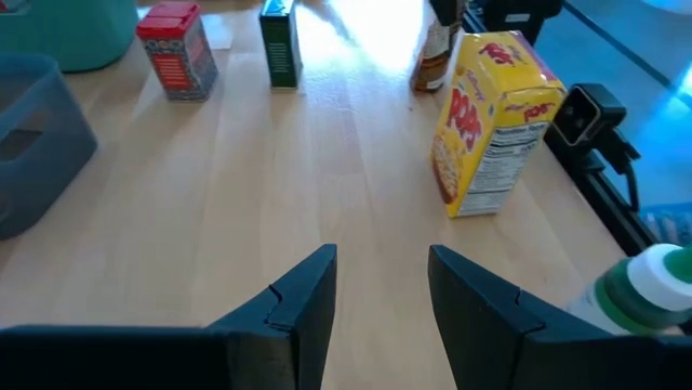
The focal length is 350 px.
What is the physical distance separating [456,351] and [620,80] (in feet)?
7.830

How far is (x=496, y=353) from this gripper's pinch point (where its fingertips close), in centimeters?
4.9

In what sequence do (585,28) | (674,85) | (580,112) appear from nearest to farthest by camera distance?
(580,112) → (674,85) → (585,28)

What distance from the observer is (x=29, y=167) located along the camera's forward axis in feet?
0.909

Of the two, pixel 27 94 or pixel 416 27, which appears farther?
pixel 416 27

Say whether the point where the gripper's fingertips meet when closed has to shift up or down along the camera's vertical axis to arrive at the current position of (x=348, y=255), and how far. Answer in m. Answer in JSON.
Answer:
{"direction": "down", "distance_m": 0.024}

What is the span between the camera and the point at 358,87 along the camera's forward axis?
16.08 inches

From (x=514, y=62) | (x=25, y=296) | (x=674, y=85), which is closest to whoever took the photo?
(x=514, y=62)

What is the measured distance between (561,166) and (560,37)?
2.378 m

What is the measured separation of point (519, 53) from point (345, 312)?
20.0 cm

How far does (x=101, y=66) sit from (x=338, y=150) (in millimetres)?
329

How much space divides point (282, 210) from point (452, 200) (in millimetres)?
140

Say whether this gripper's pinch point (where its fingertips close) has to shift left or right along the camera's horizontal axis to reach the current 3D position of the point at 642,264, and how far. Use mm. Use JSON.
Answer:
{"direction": "right", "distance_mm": 127}

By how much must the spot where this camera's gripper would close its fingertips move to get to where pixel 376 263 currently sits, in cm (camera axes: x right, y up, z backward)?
(1.1, -3.0, -15.4)

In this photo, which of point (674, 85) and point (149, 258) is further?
point (674, 85)

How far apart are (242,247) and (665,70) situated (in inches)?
100.88

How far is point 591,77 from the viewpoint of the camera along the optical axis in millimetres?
1888

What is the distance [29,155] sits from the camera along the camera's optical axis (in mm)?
276

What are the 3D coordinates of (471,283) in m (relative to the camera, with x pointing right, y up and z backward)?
(0.027, -0.019, -0.077)

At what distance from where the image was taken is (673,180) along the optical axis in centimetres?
138.8

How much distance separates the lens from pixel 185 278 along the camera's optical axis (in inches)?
10.00

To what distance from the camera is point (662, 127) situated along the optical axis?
5.300 feet

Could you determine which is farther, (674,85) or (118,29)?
(674,85)

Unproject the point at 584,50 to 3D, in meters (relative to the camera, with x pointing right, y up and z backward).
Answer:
(1.415, 0.890, -2.083)

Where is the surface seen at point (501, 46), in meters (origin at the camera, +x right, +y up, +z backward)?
(0.095, 0.096, -0.218)

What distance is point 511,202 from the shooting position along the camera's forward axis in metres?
0.303

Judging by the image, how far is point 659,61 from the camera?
1978 mm
